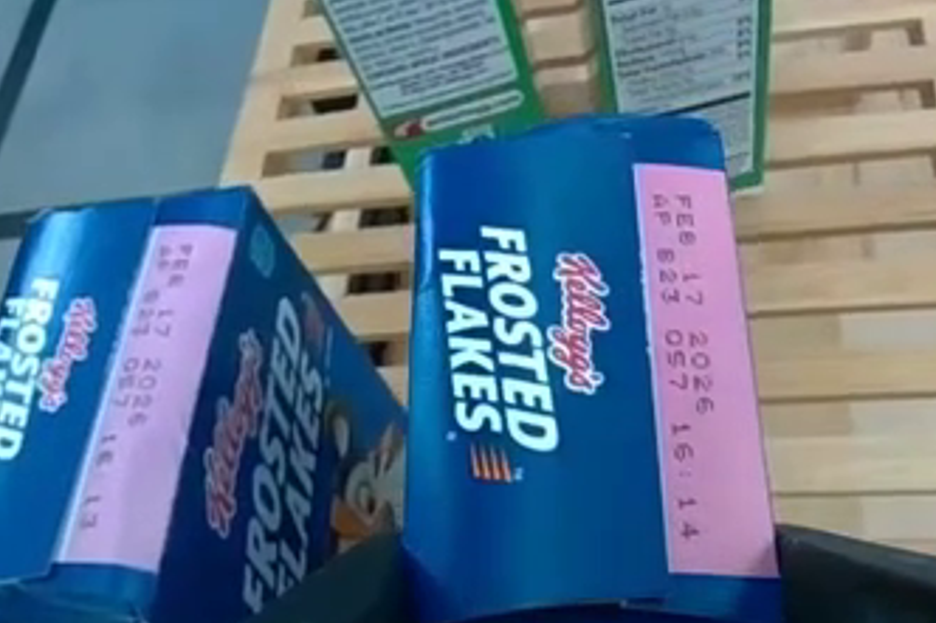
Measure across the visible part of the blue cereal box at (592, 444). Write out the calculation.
Actual span: about 3.9 cm
Edge pixels: (406, 452), (761, 437)
Span in pixels = sqrt((761 - 406)^2 + (452 - 437)^2) = 355 px
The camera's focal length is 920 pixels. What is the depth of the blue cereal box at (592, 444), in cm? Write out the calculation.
Depth = focal length * actual span / span in pixels = 920 * 3.9 / 355 = 10.1 cm
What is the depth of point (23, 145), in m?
1.830
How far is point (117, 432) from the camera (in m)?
0.122
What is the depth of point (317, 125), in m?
0.326
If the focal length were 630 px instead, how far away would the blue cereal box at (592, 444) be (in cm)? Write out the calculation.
Depth = focal length * actual span / span in pixels = 630 * 3.9 / 355 = 6.9 cm
